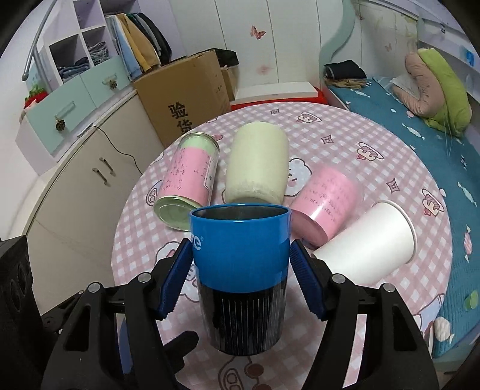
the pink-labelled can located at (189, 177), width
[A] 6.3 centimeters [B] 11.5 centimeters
A
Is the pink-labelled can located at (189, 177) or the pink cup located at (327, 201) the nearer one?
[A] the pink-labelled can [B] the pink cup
B
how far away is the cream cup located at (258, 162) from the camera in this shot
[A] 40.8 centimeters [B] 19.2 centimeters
B
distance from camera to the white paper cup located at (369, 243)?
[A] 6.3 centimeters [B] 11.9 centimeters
B
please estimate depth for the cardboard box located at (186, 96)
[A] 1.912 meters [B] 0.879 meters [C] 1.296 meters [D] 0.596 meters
B
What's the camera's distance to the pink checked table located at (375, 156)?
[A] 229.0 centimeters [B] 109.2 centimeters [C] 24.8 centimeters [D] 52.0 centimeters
C
